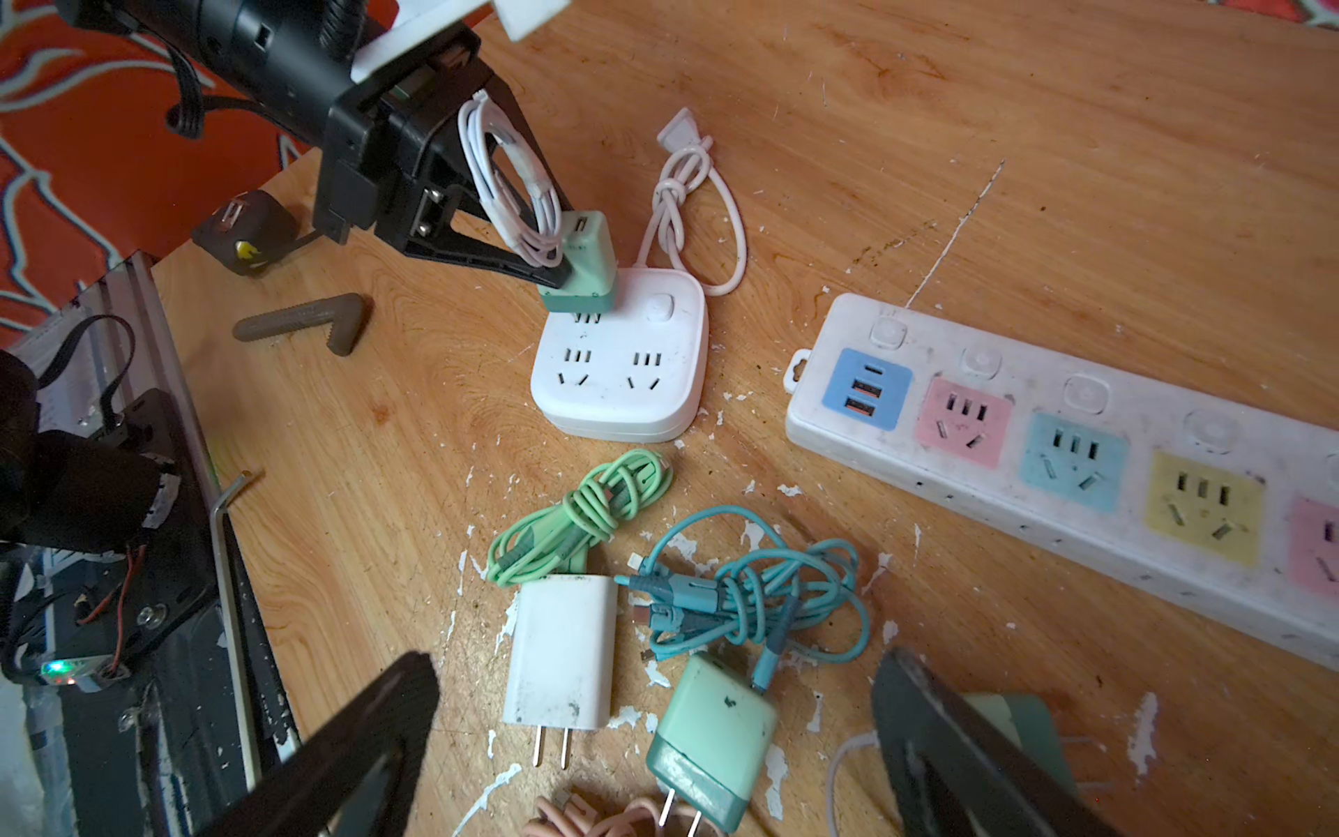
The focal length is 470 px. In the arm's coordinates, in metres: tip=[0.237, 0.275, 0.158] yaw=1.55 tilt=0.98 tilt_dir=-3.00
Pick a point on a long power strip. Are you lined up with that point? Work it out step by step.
Long power strip: pixel (1178, 489)
Going straight down, the gripper lands at: (712, 671)
Error right in the image: about 0.188 m
Error up in the image: about 0.058 m
Image right, in the arm's axes = (cos(yaw), sin(yaw)) = (cos(1.55), sin(1.55)) = (0.021, 1.000)
Image up, in the arm's axes = (-sin(yaw), cos(yaw)) = (-1.000, 0.021)
Move = error right * image right + error up * image up = 0.188 * (0.021, 1.000) + 0.058 * (-1.000, 0.021) = (-0.054, 0.189) m
New position = tip + move = (0.237, 0.275) + (-0.054, 0.189) = (0.183, 0.464) m
Length of the move = sqrt((-0.054)^2 + 0.189^2) = 0.197 m
Lined up (within 0.02 m)? 0.197 >= 0.02, so no
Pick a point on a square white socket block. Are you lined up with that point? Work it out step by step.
Square white socket block: pixel (621, 364)
Going straight down, the gripper lands at: (712, 671)
Error right in the image: about -0.042 m
Error up in the image: about 0.144 m
Image right, in the arm's axes = (cos(yaw), sin(yaw)) = (cos(1.55), sin(1.55)) = (0.021, 1.000)
Image up, in the arm's axes = (-sin(yaw), cos(yaw)) = (-1.000, 0.021)
Move = error right * image right + error up * image up = -0.042 * (0.021, 1.000) + 0.144 * (-1.000, 0.021) = (-0.145, -0.039) m
New position = tip + move = (0.237, 0.275) + (-0.145, -0.039) = (0.092, 0.236) m
Length of the move = sqrt((-0.145)^2 + (-0.039)^2) = 0.150 m
Lined up (within 0.02 m)? 0.150 >= 0.02, so no
